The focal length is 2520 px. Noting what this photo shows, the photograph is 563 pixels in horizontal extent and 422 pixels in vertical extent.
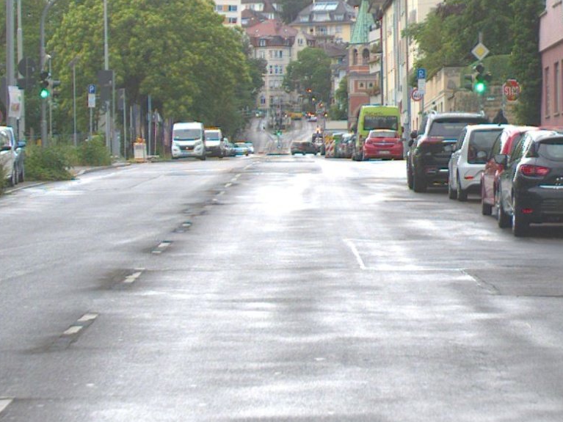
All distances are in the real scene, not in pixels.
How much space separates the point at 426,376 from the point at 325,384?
34.4 inches

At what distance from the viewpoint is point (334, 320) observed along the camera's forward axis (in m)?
18.8

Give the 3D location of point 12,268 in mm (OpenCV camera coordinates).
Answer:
(-2757, 578, 25835)

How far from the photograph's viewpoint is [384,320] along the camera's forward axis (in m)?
18.7

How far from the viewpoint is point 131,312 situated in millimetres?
19442

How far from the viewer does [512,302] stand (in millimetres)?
20593

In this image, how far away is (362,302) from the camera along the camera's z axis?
66.6ft

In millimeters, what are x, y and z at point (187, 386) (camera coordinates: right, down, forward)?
(-533, 991, 14364)

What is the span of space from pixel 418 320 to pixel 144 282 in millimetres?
5090

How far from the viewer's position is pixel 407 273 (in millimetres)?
24478

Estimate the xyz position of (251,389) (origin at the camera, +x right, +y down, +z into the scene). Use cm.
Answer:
(-17, 100, 1419)

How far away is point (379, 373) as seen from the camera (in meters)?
15.0

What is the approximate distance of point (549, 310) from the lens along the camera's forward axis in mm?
19543

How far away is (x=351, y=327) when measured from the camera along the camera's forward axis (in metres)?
18.0
